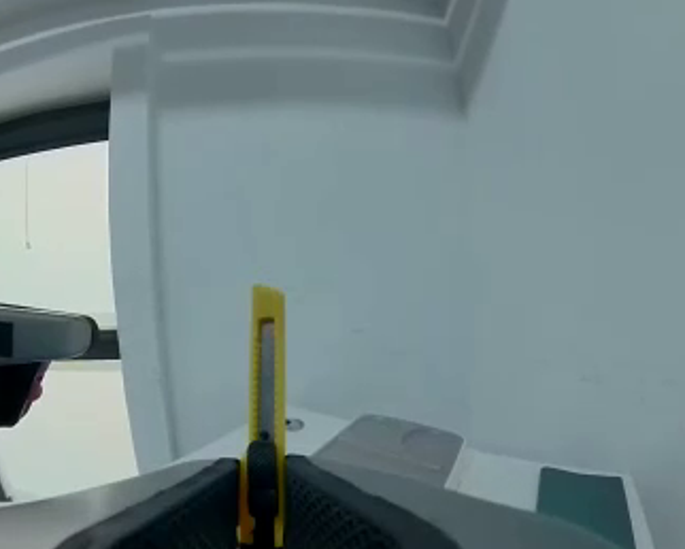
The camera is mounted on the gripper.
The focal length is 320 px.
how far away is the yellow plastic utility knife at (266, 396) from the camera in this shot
0.107 m
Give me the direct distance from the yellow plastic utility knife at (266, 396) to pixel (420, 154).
0.952 m
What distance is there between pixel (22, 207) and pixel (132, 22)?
0.776 m
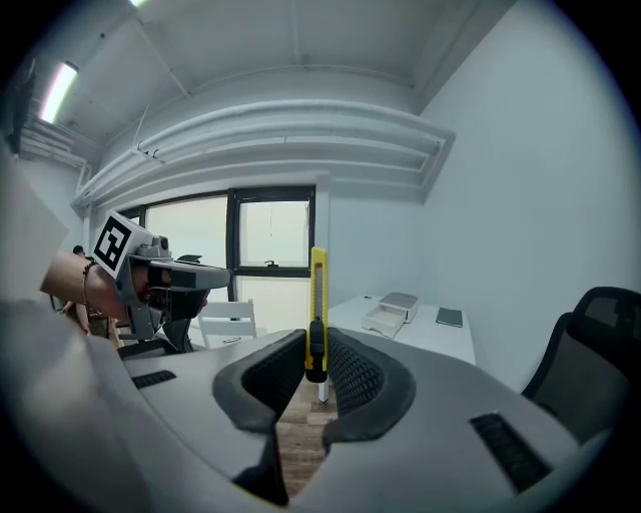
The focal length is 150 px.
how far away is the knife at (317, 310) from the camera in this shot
0.111 m
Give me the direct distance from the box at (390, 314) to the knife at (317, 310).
0.855 m
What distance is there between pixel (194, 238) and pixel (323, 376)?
2.067 m
